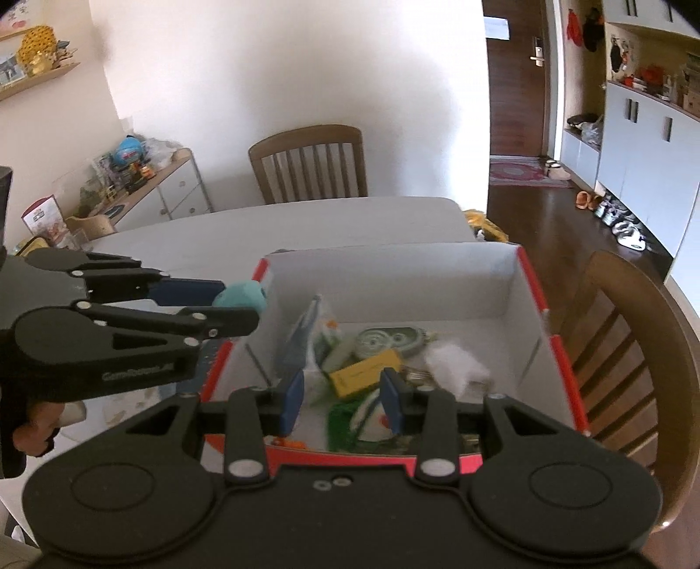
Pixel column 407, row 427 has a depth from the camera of 10 cm.
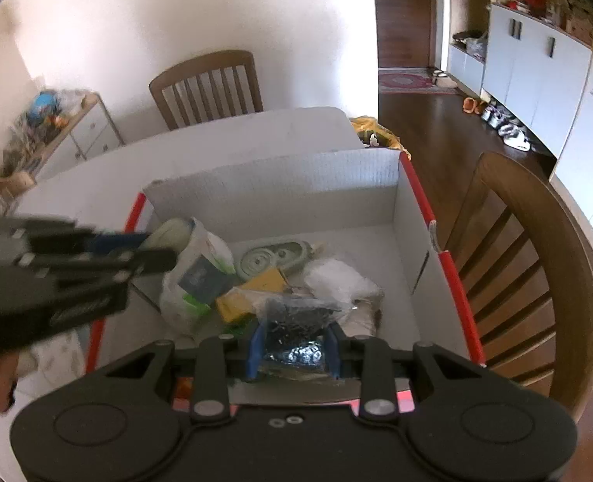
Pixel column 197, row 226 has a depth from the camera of 28 cm.
